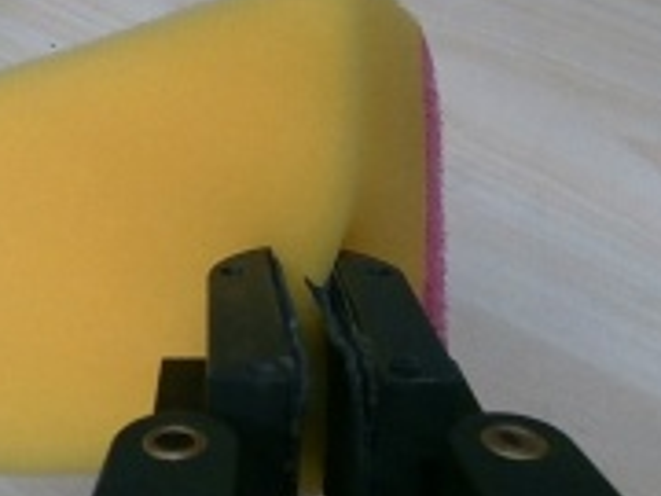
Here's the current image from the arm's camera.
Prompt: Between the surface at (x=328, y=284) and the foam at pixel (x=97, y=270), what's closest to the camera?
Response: the surface at (x=328, y=284)

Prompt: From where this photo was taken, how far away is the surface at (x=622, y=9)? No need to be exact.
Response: 27cm

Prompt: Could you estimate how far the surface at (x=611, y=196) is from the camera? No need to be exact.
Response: 25cm

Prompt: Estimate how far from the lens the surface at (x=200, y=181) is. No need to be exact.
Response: 13cm

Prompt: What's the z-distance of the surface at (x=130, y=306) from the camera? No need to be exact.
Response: 13cm

